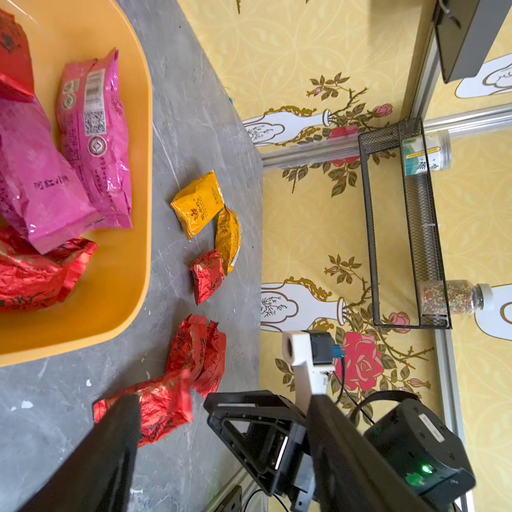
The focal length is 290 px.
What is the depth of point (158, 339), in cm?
35.7
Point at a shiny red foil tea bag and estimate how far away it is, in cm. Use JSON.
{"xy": [207, 267], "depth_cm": 42.1}
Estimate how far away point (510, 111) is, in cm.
66.5
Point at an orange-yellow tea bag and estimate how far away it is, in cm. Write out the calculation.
Position in the image: (198, 201)
Endpoints: (187, 186), (210, 219)
Span in the image = √((210 − 187)² + (219 − 186)²) = 40 px
True span ≈ 5.6 cm
Depth = focal length × true span / span in the image = 290 × 5.6 / 40 = 40.6 cm
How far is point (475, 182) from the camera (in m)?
0.681
